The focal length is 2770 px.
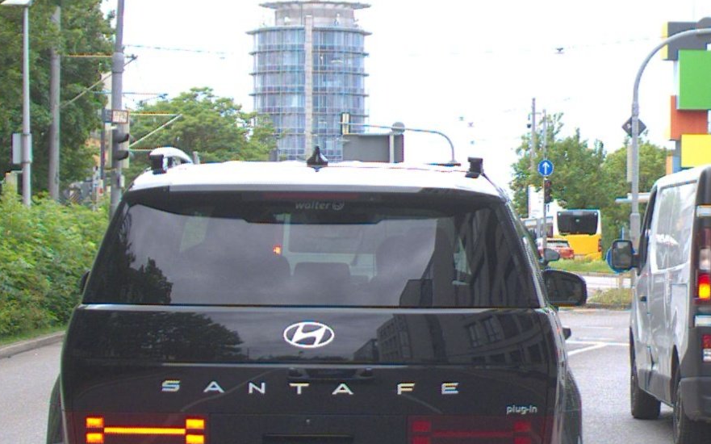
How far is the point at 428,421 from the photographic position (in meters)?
8.82

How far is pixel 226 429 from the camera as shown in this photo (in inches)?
345

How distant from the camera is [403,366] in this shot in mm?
8699

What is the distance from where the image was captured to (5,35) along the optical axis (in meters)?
65.8
